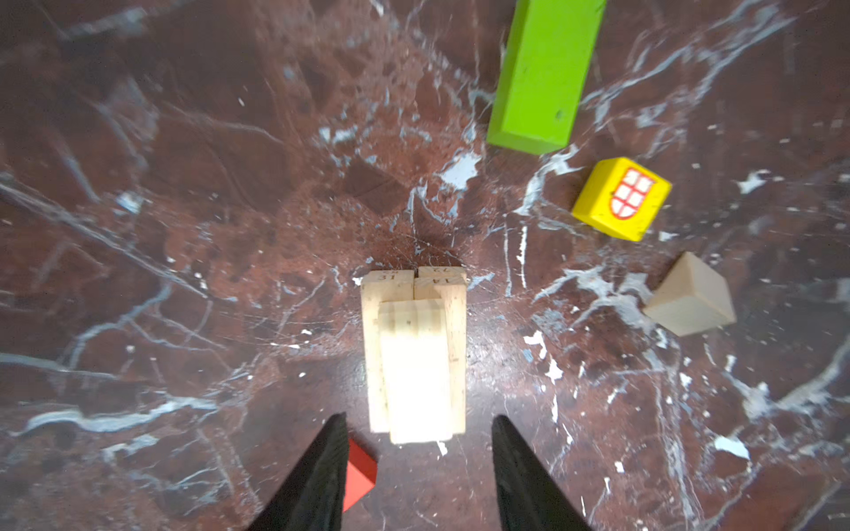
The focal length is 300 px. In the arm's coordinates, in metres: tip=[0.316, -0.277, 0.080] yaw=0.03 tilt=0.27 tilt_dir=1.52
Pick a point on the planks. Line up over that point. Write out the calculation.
Planks: at (416, 354)
Going straight down, the gripper lands at: (418, 367)
Offset right in the picture ≈ -0.001 m
Offset up in the picture ≈ 0.006 m
Picture right, in the arm's axes = (cos(yaw), sin(yaw)) = (cos(0.03), sin(0.03)) = (1.000, 0.030)
Picture up, in the arm's axes = (-sin(yaw), cos(yaw)) = (-0.030, 1.000)
Move = offset right × picture right + offset up × picture up = -0.001 × (1.000, 0.030) + 0.006 × (-0.030, 1.000) = (-0.001, 0.006) m
Target = tip + move = (0.316, -0.277) + (-0.001, 0.006) = (0.315, -0.271) m
Length of the move = √((-0.001)² + 0.006²) = 0.006 m
Lined up already (within 0.02 m)? 0.006 < 0.02, so yes
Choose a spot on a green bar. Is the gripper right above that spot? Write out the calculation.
Green bar: at (542, 78)
Going straight down, the gripper lands at: (418, 367)
Offset right in the picture ≈ 0.051 m
Offset up in the picture ≈ 0.115 m
Picture right, in the arm's axes = (cos(yaw), sin(yaw)) = (cos(0.03), sin(0.03)) = (1.000, 0.030)
Picture up, in the arm's axes = (-sin(yaw), cos(yaw)) = (-0.030, 1.000)
Move = offset right × picture right + offset up × picture up = 0.051 × (1.000, 0.030) + 0.115 × (-0.030, 1.000) = (0.048, 0.117) m
Target = tip + move = (0.316, -0.277) + (0.048, 0.117) = (0.364, -0.160) m
Length of the move = √(0.048² + 0.117²) = 0.126 m
Lined up (within 0.02 m)? 0.126 ≥ 0.02, so no
